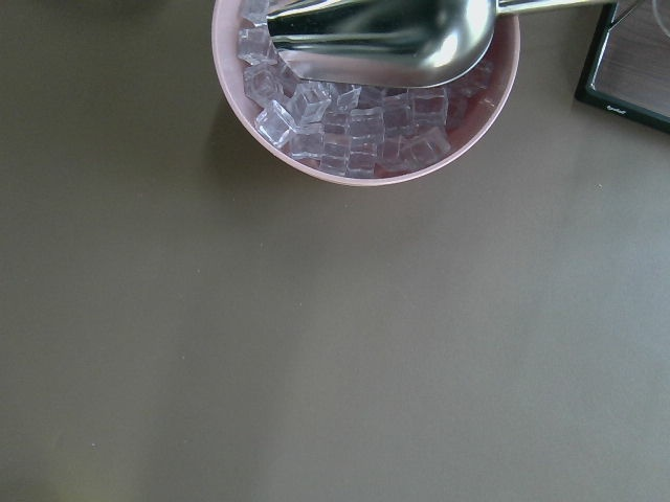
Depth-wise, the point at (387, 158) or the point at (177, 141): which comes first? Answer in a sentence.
Pretty sure it's the point at (387, 158).
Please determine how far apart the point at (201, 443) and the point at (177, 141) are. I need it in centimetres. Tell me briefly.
Approximately 24.3 centimeters.
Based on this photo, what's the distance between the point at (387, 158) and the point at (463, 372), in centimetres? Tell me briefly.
About 18.2 centimeters apart.
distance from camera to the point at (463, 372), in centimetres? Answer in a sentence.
That's 38.6 centimeters.
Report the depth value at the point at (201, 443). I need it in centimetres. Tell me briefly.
Roughly 37.7 centimeters from the viewpoint.
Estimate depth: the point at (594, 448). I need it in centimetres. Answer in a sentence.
The camera is 38.3 centimeters from the point at (594, 448).
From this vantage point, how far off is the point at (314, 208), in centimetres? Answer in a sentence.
That's 39.6 centimeters.
